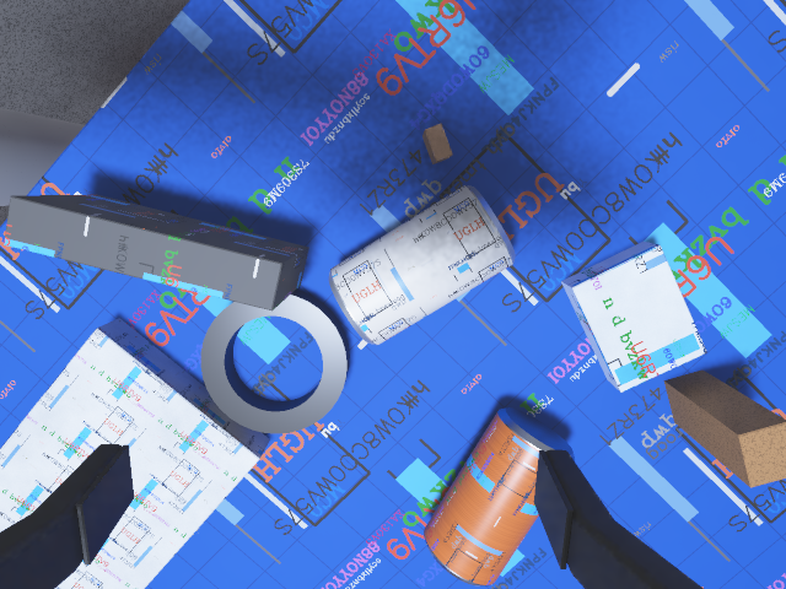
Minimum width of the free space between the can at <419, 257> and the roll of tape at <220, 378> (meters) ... 0.018
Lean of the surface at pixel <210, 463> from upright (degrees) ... 90
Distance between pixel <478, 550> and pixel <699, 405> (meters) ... 0.188
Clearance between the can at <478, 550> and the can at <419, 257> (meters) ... 0.094
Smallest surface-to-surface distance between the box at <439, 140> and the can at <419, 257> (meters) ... 0.022
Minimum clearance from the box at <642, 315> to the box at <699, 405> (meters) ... 0.021
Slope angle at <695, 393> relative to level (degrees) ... 90
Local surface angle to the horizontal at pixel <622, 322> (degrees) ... 0
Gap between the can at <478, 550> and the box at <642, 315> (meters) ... 0.056
